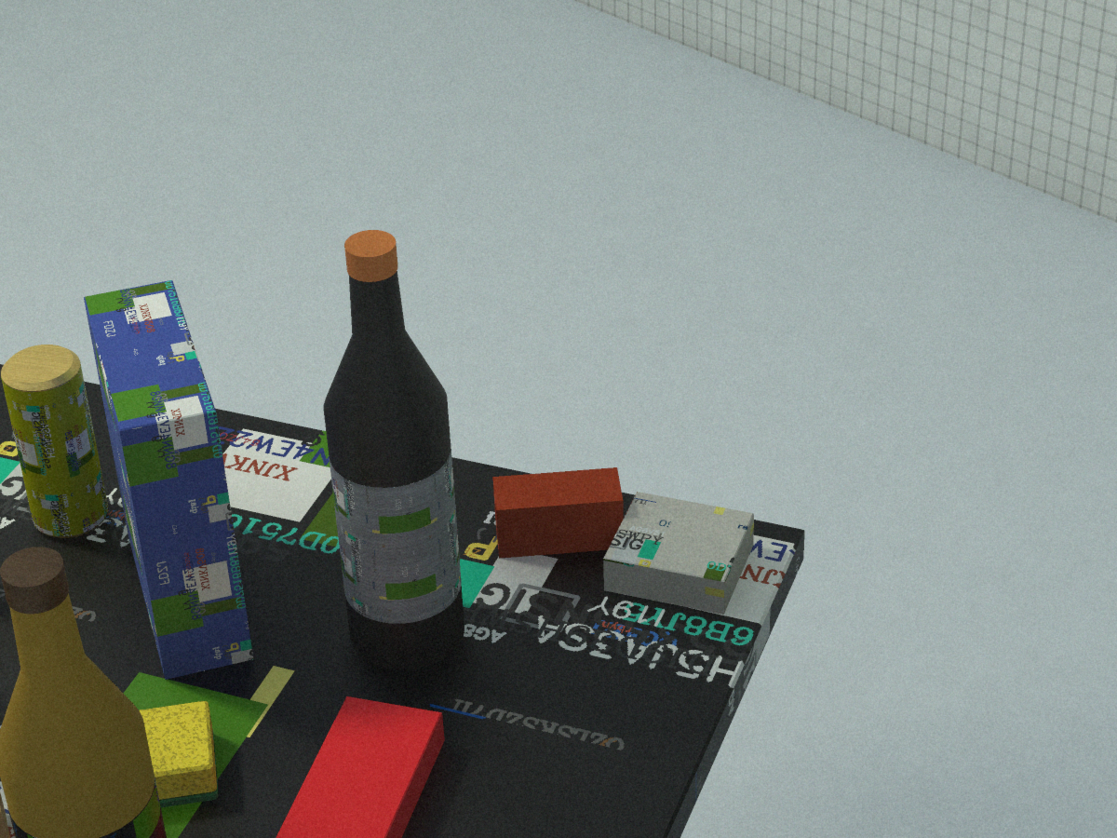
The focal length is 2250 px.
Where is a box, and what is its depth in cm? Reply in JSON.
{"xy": [170, 478], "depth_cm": 136.7}
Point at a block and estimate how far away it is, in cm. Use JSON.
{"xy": [557, 512], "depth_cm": 152.4}
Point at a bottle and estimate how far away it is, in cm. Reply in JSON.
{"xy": [392, 476], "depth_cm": 136.3}
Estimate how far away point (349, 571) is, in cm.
142.7
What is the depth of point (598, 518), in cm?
153.0
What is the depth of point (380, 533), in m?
1.39
